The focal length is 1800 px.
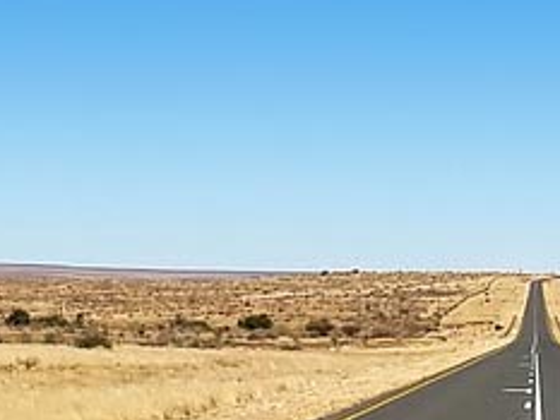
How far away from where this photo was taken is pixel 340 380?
49454mm

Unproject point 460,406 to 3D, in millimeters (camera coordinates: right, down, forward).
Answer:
(3435, 3900, 37210)

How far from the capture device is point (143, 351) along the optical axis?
70.6 meters

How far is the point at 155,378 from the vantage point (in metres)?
52.7

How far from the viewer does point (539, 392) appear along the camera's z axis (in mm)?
43539

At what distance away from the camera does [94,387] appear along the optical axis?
47.6 metres

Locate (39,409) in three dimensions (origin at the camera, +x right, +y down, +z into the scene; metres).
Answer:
(-4.61, 3.88, 34.85)

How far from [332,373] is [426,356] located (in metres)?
19.3

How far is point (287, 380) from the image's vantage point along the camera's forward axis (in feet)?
161

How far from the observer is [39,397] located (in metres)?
41.6

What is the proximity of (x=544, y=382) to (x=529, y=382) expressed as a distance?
1.25 ft

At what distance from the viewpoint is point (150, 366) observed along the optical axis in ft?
198

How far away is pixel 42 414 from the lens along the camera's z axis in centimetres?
3265

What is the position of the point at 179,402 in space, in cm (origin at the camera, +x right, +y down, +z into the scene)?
(-201, 383, 3625)
